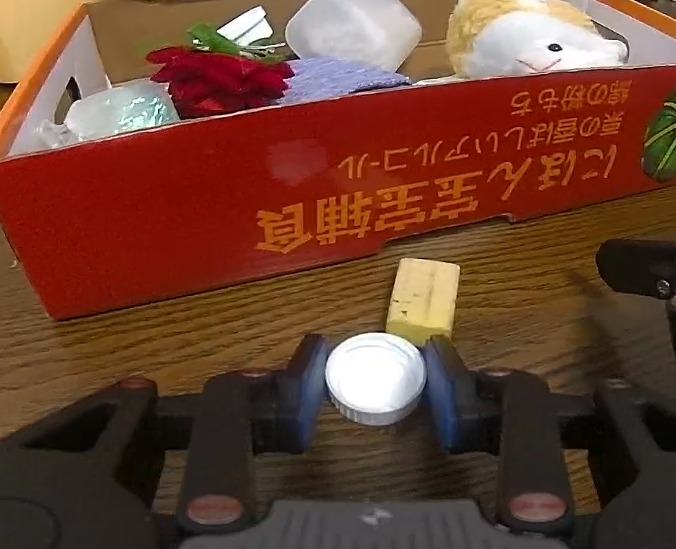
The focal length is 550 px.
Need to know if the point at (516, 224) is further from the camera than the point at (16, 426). Yes.
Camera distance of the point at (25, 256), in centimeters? 16.9
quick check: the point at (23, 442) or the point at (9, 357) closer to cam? point at (23, 442)
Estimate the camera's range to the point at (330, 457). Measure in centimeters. 15.3
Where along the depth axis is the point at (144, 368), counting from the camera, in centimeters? 17.8
